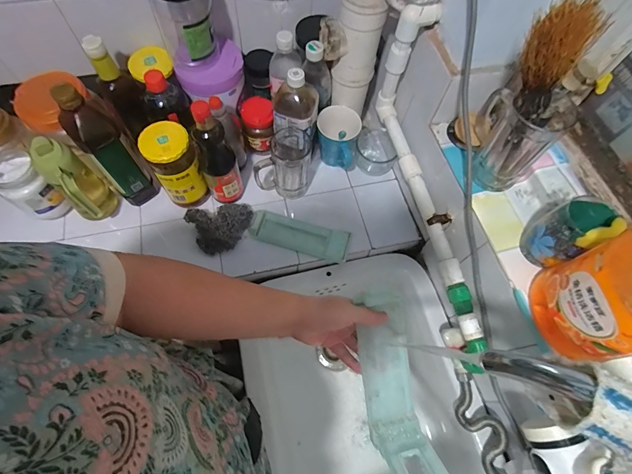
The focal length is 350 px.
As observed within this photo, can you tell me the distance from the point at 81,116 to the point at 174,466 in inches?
20.19

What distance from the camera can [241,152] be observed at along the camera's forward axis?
739 mm

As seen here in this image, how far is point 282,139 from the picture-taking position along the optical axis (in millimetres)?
677

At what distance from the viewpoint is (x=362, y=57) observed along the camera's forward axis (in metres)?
0.615

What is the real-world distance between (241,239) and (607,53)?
621 millimetres

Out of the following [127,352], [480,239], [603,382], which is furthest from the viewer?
[480,239]

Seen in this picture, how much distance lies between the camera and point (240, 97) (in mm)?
687

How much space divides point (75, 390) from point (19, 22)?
677 mm

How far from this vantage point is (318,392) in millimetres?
787

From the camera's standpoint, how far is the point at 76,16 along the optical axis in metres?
0.573

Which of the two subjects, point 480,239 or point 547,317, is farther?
point 480,239

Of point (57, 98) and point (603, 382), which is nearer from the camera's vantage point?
point (603, 382)

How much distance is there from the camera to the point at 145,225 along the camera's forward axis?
2.299 ft

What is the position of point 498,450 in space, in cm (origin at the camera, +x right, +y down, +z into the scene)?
(28.9, 34.0, 56.3)

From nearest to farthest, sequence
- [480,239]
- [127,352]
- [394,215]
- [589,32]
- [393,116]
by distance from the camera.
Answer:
[127,352]
[589,32]
[480,239]
[393,116]
[394,215]

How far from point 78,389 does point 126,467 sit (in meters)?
0.059

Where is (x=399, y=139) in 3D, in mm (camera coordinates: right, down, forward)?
(155, -184, 657)

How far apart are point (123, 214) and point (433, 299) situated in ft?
2.186

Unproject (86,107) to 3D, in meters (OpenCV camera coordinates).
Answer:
(-0.349, -0.197, 0.509)

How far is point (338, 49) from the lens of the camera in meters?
0.602

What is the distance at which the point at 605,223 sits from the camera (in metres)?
0.415

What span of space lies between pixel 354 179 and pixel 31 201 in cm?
63.5

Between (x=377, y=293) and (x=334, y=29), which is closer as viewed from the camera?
(x=377, y=293)
